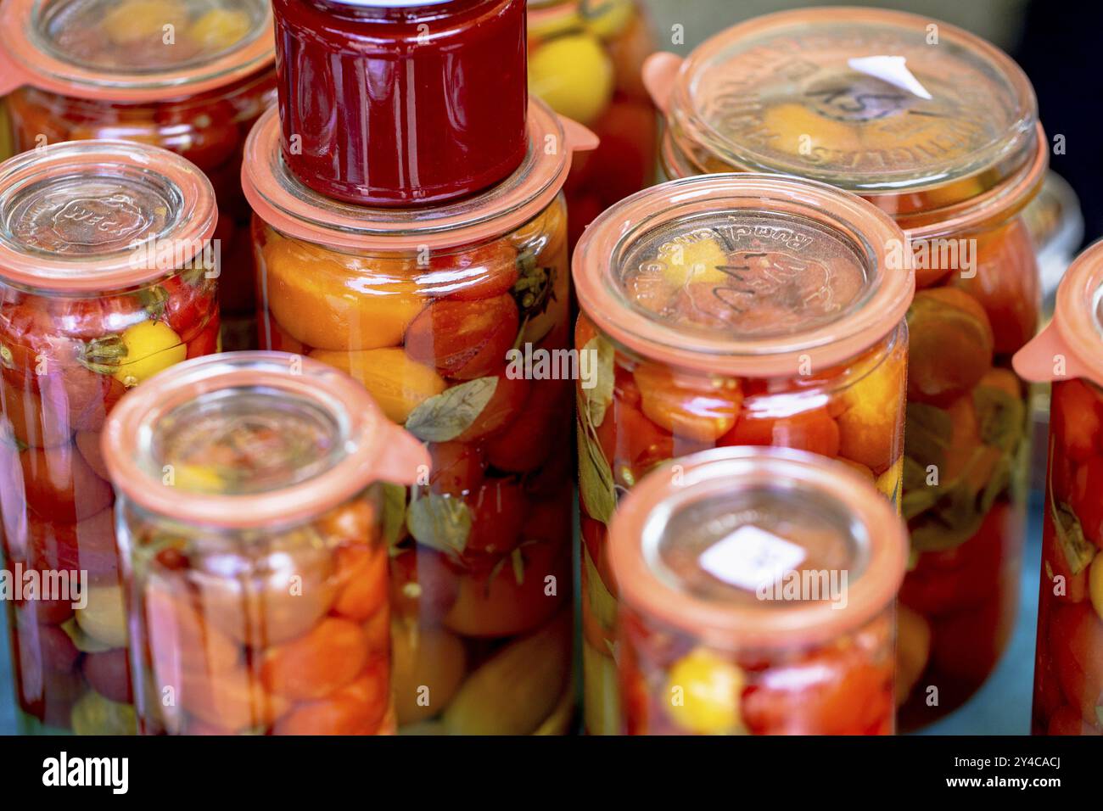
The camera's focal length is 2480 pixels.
(1) The glass preserving jar @ (965, 263): how wide, in centimeters?
Solution: About 11.0 cm.
(2) What would the orange tomato @ (340, 296) measure tip to tip, in centimeters?
Solution: About 4.3 cm.
(3) The glass preserving jar @ (965, 263) and the red tomato @ (820, 696): which one is nearer to the camera?
Solution: The red tomato.
